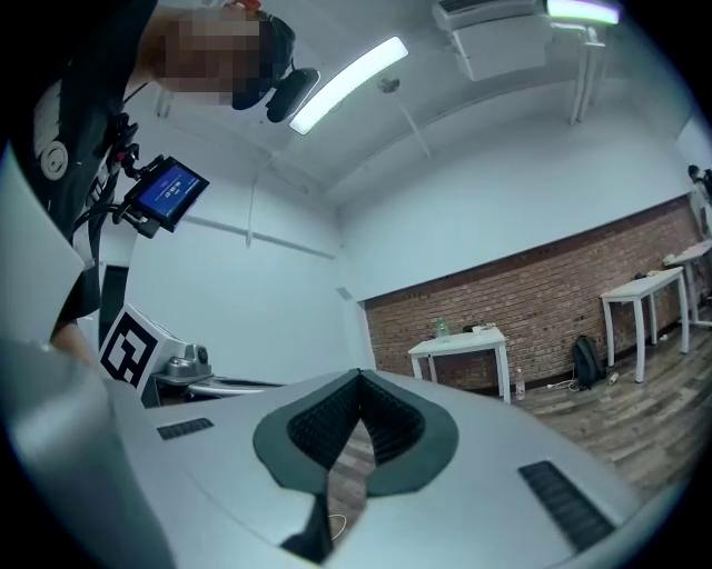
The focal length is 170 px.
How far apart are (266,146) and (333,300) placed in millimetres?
2179

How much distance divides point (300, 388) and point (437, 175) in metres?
2.549

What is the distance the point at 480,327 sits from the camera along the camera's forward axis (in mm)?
1347

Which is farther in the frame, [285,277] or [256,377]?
[285,277]

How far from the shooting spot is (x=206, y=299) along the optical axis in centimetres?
112.5

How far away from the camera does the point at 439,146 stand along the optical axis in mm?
1788

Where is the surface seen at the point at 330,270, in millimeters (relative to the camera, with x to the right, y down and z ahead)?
(-396, -249, 2411)

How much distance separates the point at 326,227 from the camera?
8.314ft

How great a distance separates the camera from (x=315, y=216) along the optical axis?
239.8 centimetres

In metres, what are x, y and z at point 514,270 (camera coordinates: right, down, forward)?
(1.645, -0.182, 1.391)

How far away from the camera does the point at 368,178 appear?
2.330 m

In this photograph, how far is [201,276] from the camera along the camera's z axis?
113.0 centimetres

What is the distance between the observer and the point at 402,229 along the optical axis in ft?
6.904

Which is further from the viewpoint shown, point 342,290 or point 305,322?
point 342,290

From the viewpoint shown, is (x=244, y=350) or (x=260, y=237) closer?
(x=244, y=350)

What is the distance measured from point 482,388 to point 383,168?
10.330 ft

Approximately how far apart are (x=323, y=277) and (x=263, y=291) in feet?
2.851

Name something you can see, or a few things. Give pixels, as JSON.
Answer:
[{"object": "dark backpack", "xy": [586, 361]}]
